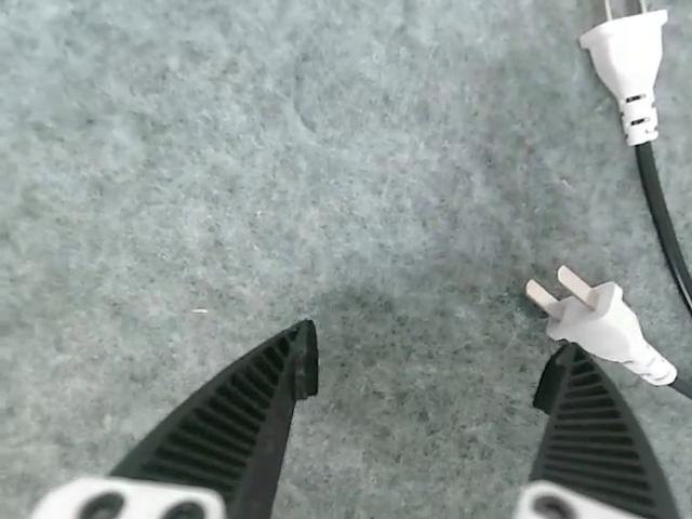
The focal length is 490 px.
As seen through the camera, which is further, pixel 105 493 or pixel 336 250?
pixel 336 250

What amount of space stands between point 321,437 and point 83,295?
0.082 metres

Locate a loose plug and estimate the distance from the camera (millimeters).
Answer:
(599, 319), 146 millimeters

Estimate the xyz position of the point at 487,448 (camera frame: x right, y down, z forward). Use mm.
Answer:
(48, 64, 163)

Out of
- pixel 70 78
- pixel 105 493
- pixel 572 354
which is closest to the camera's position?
pixel 105 493

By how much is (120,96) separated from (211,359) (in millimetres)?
80

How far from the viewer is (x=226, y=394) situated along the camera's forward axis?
10.1 cm

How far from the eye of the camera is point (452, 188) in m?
0.158

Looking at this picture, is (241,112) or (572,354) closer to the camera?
(572,354)

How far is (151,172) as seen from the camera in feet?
0.467

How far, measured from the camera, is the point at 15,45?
0.136 m

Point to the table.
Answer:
(216, 162)

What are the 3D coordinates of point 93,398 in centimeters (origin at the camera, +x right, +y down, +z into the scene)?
(-7.1, 4.1, 14.1)

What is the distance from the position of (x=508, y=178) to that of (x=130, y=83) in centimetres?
12.0

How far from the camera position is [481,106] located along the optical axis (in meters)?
0.159

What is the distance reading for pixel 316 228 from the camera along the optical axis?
5.92 inches

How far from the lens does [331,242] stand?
0.496 feet

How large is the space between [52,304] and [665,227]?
197mm

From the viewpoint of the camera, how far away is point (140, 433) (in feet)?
0.470
